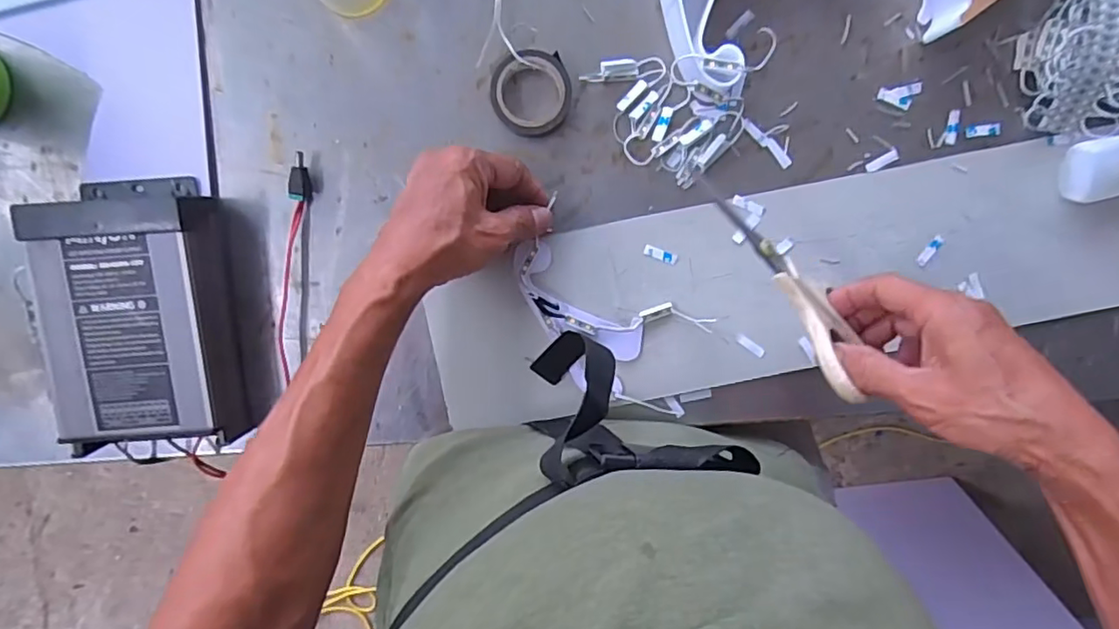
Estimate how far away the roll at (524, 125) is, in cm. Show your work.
Endpoints: (530, 48), (530, 137)
True size ≈ 6.4 cm
Size in the image = 137 - 48 = 89 px
Focal length ≈ 600 px
Depth = focal length * true size / size in the image = 600 * 6.4 / 89 = 43.1 cm
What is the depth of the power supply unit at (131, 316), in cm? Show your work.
Endpoints: (113, 181), (149, 440)
True size ≈ 18.6 cm
Size in the image = sqrt((149 - 113)^2 + (440 - 181)^2) = 261 px
Depth = focal length * true size / size in the image = 600 * 18.6 / 261 = 42.8 cm
